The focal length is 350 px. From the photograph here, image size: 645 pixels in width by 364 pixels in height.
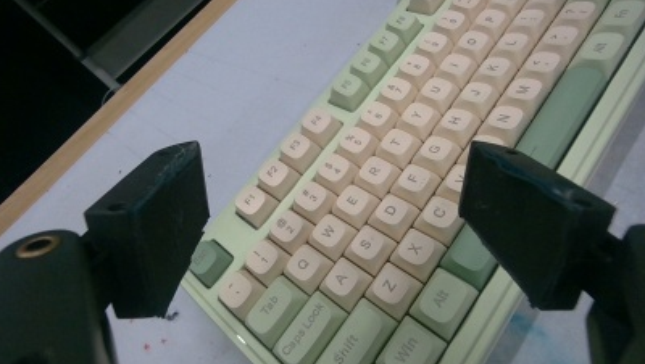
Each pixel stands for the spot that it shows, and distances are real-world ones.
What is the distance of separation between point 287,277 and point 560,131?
0.137 m

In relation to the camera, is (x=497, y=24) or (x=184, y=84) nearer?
(x=497, y=24)

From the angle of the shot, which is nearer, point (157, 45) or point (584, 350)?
point (584, 350)

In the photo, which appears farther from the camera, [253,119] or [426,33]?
[253,119]

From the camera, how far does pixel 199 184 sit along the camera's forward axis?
98mm

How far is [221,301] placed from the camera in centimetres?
16.7

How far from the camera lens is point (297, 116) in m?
0.261

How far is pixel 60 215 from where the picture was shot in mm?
303

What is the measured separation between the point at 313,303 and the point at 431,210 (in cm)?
6.5

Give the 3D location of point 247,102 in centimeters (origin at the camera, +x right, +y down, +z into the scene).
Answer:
(-6.3, -6.7, 29.3)

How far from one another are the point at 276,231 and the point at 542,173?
118 mm

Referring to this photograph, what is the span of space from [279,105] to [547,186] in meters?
0.225

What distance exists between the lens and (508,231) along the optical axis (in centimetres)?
8.5

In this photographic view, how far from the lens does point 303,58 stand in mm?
296

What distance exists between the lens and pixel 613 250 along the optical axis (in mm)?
68

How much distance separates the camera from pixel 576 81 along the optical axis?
16.2 centimetres

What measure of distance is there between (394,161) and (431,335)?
0.266 ft

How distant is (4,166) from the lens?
1384 mm

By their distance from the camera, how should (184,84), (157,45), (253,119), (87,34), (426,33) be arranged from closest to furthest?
(426,33), (253,119), (184,84), (87,34), (157,45)

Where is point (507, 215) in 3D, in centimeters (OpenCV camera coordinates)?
(4.5, 0.8, 8.5)

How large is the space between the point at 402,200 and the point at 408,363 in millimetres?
67

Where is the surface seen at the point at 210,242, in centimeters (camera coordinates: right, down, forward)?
(-5.8, 3.1, 17.9)

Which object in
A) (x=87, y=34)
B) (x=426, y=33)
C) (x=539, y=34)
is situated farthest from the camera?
(x=87, y=34)
